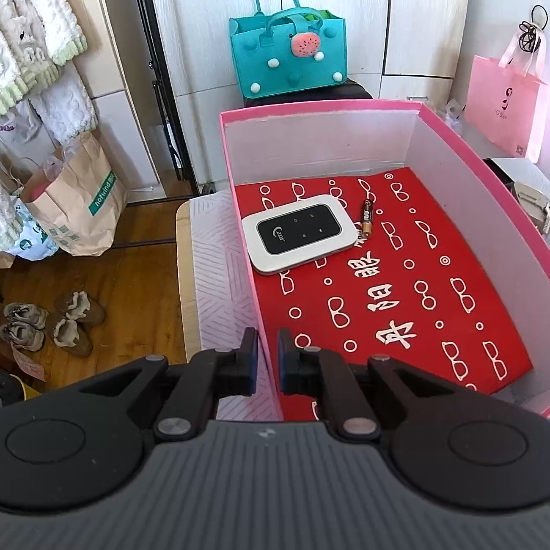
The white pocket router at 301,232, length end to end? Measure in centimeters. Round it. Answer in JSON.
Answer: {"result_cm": 10}
